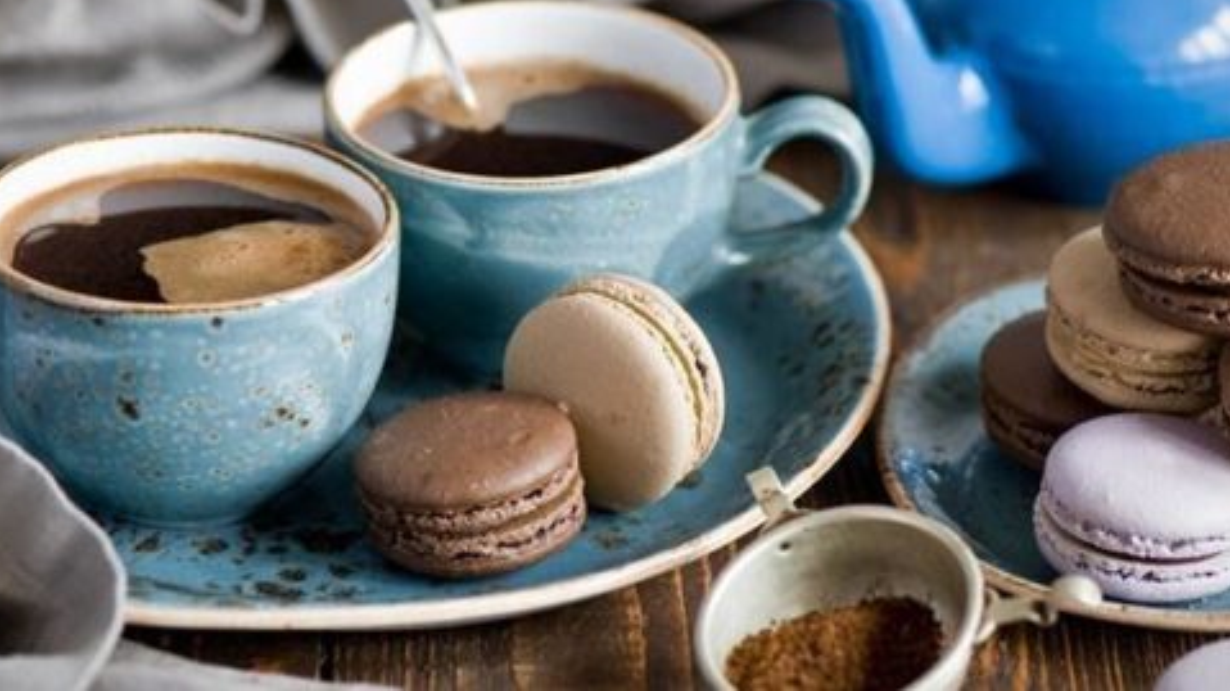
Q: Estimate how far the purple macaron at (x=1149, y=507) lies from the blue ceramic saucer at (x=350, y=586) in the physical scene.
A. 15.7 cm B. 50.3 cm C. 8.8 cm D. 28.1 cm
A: A
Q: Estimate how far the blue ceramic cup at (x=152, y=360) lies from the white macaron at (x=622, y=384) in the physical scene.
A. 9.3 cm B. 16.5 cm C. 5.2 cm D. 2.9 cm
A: A
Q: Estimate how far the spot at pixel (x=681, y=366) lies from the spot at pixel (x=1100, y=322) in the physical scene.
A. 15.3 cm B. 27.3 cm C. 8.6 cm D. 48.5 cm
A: C
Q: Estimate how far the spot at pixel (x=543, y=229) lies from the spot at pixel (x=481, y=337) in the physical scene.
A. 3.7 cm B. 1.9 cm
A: A
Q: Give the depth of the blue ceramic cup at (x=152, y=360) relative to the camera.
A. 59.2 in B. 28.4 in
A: B
